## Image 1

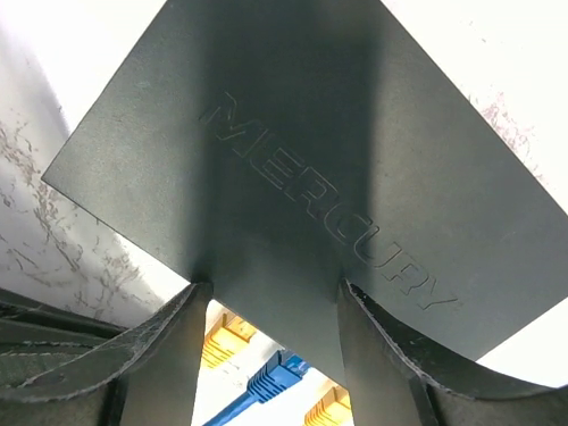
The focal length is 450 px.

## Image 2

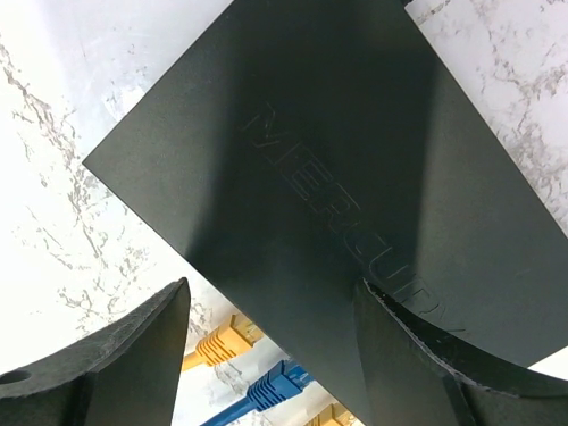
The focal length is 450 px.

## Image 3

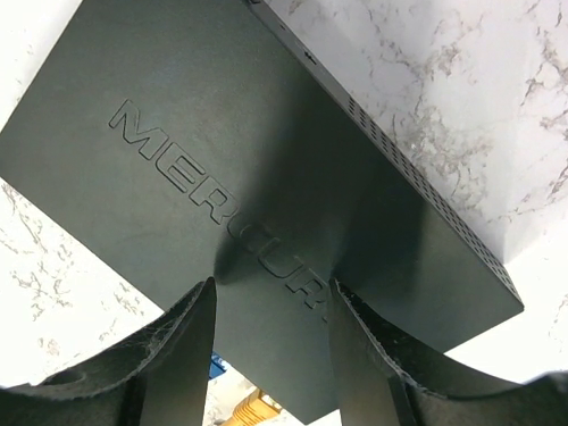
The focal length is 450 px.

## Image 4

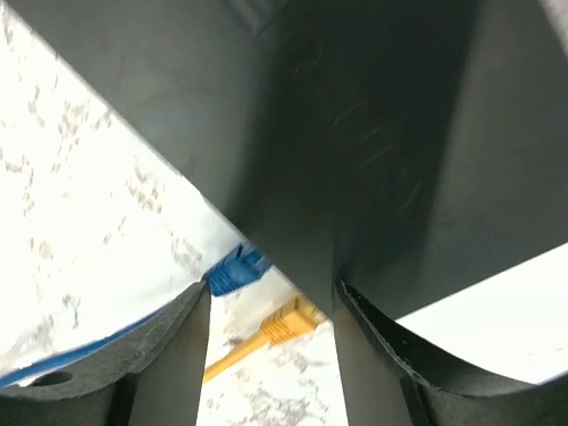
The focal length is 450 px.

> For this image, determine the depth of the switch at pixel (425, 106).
about 0.115 meters
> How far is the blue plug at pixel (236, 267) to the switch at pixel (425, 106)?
about 0.085 meters
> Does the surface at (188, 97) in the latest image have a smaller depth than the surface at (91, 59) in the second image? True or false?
true
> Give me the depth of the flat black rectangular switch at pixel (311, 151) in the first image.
about 0.129 meters
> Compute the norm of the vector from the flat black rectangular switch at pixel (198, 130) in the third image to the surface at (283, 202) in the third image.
about 0.034 meters
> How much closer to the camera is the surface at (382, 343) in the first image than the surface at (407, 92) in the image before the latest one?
0.051 meters
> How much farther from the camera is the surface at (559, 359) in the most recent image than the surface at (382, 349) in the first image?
0.103 meters
